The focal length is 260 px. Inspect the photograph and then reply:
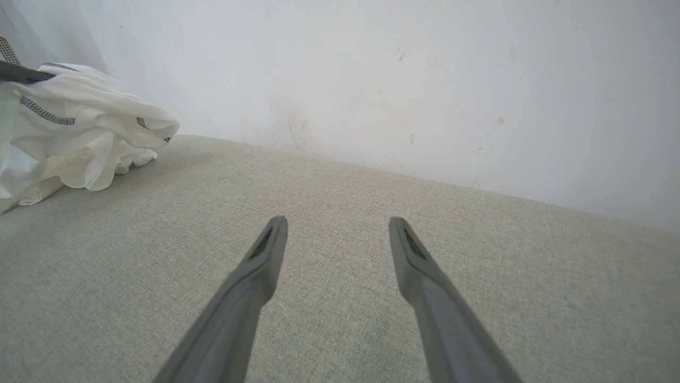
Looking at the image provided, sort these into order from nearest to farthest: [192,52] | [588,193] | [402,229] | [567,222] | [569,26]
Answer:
1. [402,229]
2. [567,222]
3. [569,26]
4. [588,193]
5. [192,52]

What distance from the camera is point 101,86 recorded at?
0.954 ft

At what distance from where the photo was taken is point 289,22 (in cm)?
45.2

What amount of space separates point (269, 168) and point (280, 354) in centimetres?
25.7

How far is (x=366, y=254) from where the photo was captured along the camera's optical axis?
19.8 cm

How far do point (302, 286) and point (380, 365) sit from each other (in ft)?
0.225

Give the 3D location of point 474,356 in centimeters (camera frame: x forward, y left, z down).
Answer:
(5.7, -3.0, 3.3)

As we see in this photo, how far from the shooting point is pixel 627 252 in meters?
0.195

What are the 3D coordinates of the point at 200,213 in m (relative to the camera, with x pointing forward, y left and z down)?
(0.255, 0.138, 0.003)

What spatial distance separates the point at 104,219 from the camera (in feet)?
0.837

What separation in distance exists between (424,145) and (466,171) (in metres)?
0.082

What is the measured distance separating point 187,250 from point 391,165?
0.383 metres

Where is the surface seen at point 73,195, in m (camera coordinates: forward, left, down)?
(0.314, 0.335, -0.018)

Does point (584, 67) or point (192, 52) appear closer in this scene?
point (584, 67)

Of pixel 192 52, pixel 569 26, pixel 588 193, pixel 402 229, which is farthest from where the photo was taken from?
pixel 192 52

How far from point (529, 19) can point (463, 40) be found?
0.250 feet

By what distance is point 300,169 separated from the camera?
344 mm

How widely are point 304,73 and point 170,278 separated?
435 mm

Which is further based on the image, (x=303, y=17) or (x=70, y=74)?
(x=303, y=17)

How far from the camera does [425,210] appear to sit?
0.817 feet

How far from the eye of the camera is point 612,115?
0.311 meters

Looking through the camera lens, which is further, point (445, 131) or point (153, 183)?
point (445, 131)

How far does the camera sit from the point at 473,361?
0.057 metres
